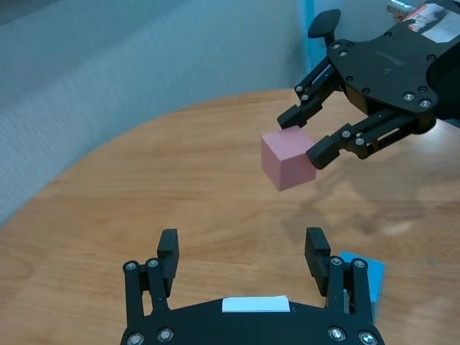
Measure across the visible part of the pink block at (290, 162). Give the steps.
True size ≈ 3.9 cm
Edges: (282, 130), (296, 184)
Apparent size = sqrt((296 - 282)^2 + (184 - 130)^2) = 56 px
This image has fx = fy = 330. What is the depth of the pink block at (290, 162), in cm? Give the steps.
Depth = focal length * true size / apparent size = 330 * 3.9 / 56 = 23.0 cm
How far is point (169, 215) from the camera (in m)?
0.361
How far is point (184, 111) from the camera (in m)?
0.541
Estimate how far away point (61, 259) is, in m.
0.352
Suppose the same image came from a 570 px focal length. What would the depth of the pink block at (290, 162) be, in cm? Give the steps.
Depth = focal length * true size / apparent size = 570 * 3.9 / 56 = 39.7 cm
